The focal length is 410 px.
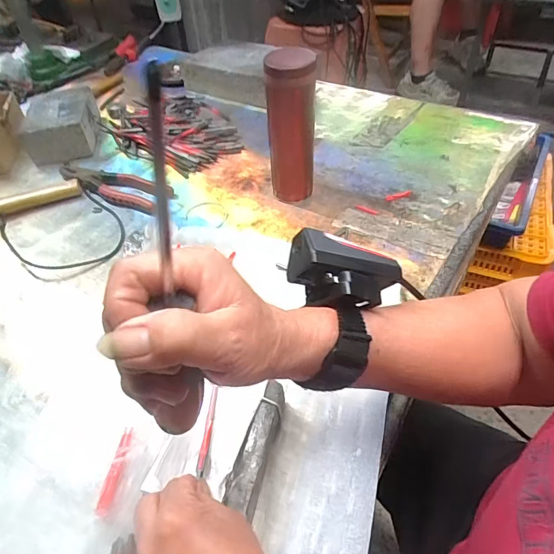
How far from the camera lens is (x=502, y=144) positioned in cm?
66.5

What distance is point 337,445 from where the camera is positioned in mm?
349

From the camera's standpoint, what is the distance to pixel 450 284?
456mm

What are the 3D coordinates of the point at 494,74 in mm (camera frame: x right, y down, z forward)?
(1172, -1091, 2223)

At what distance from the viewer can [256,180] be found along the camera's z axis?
0.638 m

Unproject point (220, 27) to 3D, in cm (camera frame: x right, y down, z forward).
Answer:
(-24.0, -106.6, 176.0)

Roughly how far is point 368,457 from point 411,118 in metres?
0.619

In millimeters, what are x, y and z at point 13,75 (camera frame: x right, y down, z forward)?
(-586, -449, 918)

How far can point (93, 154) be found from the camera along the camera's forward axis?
0.724m

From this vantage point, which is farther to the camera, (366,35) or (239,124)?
(366,35)

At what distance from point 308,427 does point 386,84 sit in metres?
2.058

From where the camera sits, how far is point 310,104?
507mm

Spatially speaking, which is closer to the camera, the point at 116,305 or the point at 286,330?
the point at 116,305

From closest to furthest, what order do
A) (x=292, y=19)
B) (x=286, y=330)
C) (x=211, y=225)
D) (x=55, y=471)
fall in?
(x=286, y=330) < (x=55, y=471) < (x=211, y=225) < (x=292, y=19)

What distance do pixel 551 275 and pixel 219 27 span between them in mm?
1889

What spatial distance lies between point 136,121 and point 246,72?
24.0 cm

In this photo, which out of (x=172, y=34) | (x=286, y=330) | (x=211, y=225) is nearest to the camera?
(x=286, y=330)

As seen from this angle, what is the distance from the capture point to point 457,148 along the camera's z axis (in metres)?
0.660

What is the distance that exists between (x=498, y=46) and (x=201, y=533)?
2.808 meters

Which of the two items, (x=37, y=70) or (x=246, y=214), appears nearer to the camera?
(x=246, y=214)

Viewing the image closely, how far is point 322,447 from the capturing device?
0.351 m

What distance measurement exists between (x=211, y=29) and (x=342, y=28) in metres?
0.665

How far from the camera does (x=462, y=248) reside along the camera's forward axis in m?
0.488
